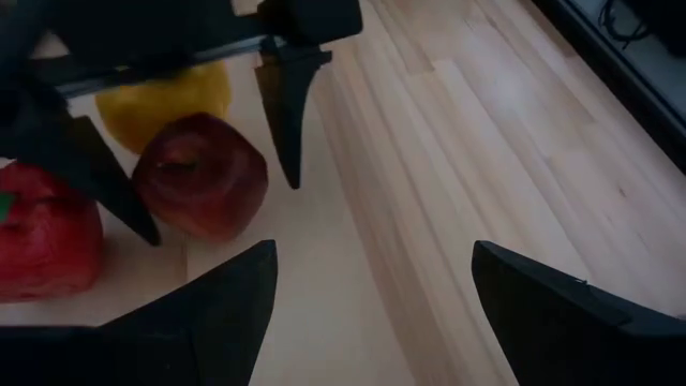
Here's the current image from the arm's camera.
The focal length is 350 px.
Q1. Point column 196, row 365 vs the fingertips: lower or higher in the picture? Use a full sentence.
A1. In the picture, point column 196, row 365 appears lower than the fingertips.

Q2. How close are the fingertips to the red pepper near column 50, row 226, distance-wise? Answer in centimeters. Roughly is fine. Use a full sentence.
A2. From the end effector fingertips to the red pepper near column 50, row 226 it is 15 cm.

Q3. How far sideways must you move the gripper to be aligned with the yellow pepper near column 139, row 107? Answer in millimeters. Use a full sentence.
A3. Lining my fingers up with the yellow pepper near column 139, row 107 takes a sideways move of 117 mm left.

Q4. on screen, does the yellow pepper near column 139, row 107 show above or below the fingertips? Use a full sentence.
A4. The yellow pepper near column 139, row 107 appears above the fingertips in the photo.

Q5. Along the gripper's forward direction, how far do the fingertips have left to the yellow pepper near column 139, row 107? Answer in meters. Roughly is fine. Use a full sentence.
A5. In the gripper's forward direction, the gap from the tips to the yellow pepper near column 139, row 107 measures 0.09 m.

